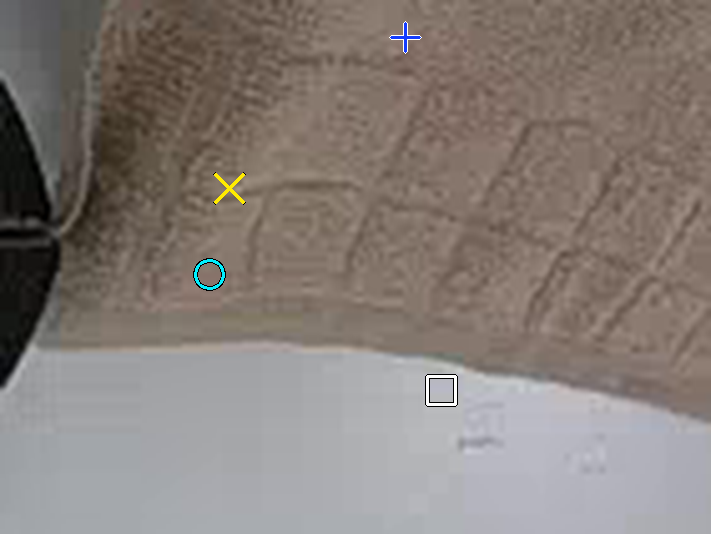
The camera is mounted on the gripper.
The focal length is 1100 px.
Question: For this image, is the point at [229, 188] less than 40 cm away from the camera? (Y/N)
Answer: Y

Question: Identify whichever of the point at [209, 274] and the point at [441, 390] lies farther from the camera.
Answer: The point at [441, 390]

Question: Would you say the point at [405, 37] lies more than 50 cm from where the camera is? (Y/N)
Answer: N

